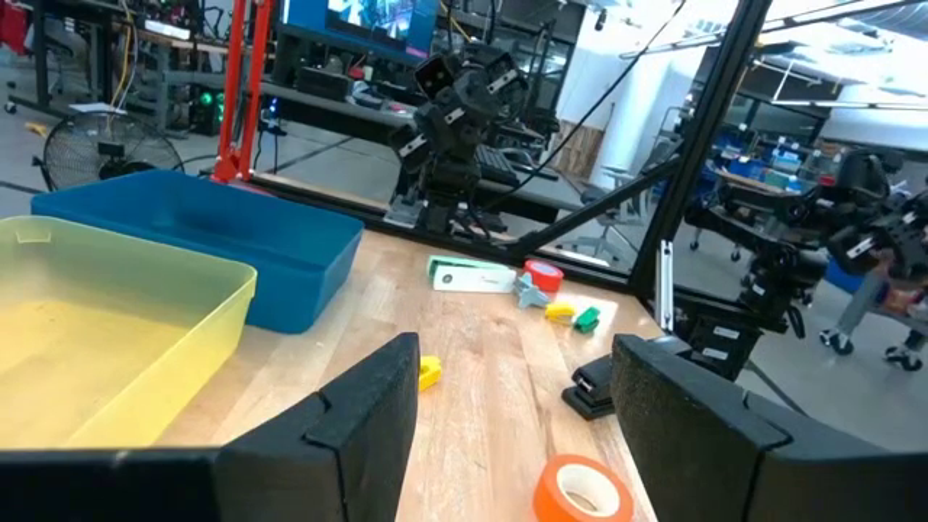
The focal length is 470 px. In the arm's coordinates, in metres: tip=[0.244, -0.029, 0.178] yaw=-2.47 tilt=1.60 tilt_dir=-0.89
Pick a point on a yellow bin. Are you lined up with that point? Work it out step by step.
Yellow bin: pixel (123, 306)
Spot straight below the gripper: below the image
Gap right in the image: about -0.264 m
Gap up in the image: about 0.258 m
Image right, in the arm's axes = (cos(yaw), sin(yaw)) = (cos(-2.47), sin(-2.47)) = (-0.783, -0.622)
Image up, in the arm's axes = (-sin(yaw), cos(yaw)) = (0.622, -0.783)
Move = gap right * image right + gap up * image up = -0.264 * (-0.783, -0.622) + 0.258 * (0.622, -0.783) = (0.367, -0.038) m
Goal = tip + move = (0.244, -0.029) + (0.367, -0.038) = (0.611, -0.067) m
Length of the move = sqrt(0.367^2 + (-0.038)^2) = 0.369 m
Lined up (within 0.02 m)? 0.369 >= 0.02, so no
